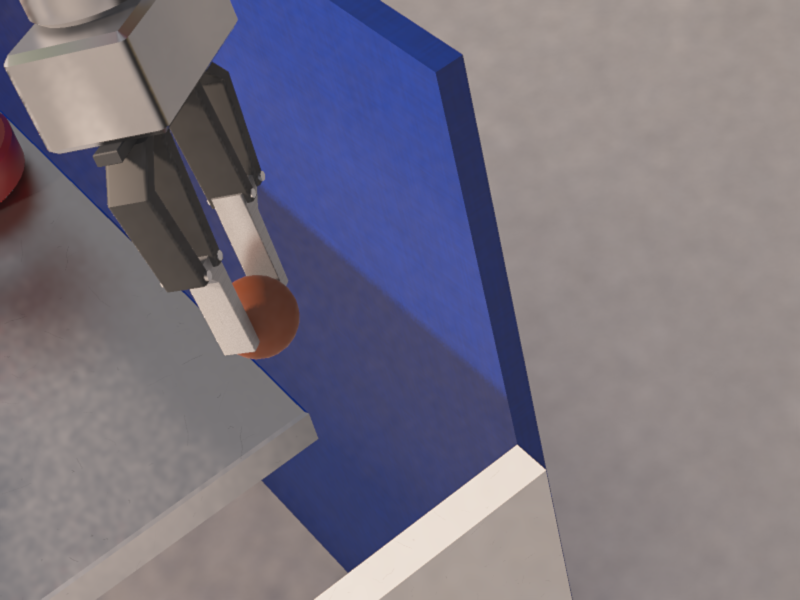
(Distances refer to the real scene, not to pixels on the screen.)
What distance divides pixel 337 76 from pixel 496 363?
223 mm

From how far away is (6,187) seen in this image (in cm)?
115.2

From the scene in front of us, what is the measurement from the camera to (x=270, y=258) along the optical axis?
73.4cm

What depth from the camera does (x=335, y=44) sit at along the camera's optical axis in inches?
37.76

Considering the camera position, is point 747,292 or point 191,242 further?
point 747,292

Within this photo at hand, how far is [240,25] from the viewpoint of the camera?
42.60 inches

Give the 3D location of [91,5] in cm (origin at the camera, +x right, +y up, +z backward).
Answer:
(-12.1, 11.6, -61.0)

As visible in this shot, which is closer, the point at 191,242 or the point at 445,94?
the point at 191,242

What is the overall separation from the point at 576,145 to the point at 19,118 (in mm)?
848

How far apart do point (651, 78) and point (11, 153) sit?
4.815 feet

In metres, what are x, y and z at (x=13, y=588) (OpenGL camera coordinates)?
(-0.228, -0.170, -0.916)

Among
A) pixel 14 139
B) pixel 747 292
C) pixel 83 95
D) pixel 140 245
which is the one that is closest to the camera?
pixel 83 95

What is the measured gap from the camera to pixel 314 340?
140.8 centimetres

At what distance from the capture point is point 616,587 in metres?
1.835

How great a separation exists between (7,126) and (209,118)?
1.708ft

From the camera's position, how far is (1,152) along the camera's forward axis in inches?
45.05

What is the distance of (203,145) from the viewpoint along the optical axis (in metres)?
0.701
